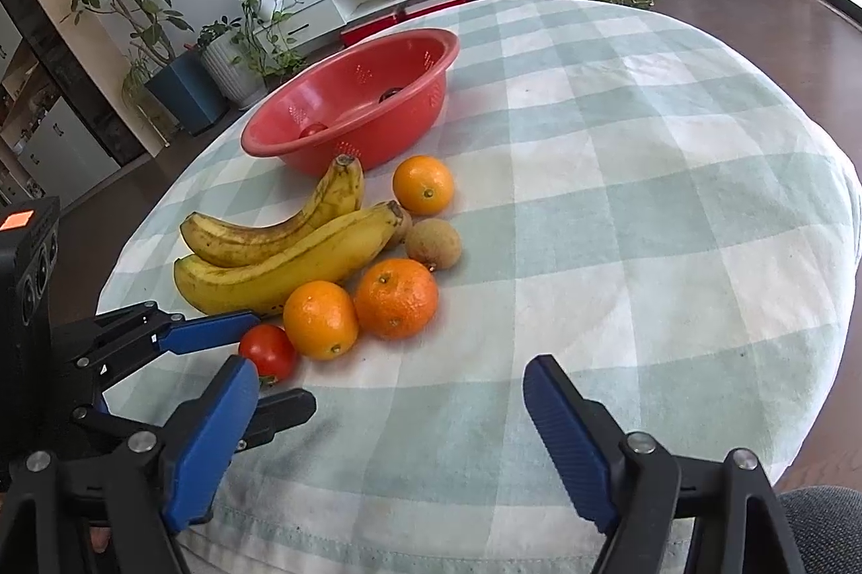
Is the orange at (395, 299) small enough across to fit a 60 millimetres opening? yes
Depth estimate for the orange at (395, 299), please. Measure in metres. 0.178 metres
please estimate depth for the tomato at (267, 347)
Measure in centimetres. 19.5 centimetres
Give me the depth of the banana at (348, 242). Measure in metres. 0.203 metres
